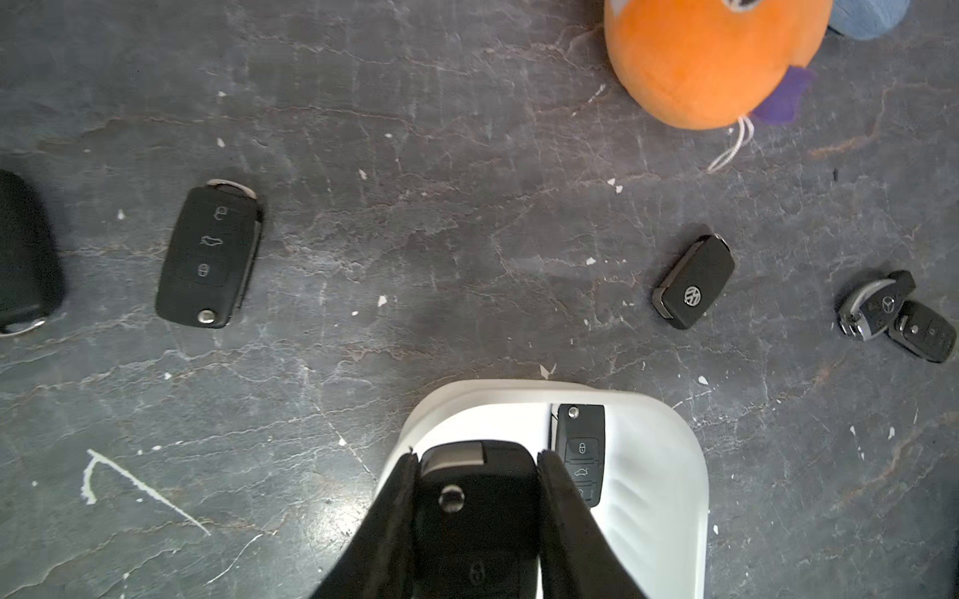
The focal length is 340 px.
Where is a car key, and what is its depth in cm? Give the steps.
Position in the image: (215, 238)
Edge pixels: (190, 325), (231, 182)
Apparent size = √((231 − 190)² + (325 − 182)²) = 149 px
Real size ≈ 7.0 cm
Depth = focal length × real size ÷ apparent size = 340 × 7.0 ÷ 149 = 16.0 cm
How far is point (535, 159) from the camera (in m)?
0.216
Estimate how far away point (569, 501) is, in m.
0.074
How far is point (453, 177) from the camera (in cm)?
20.4
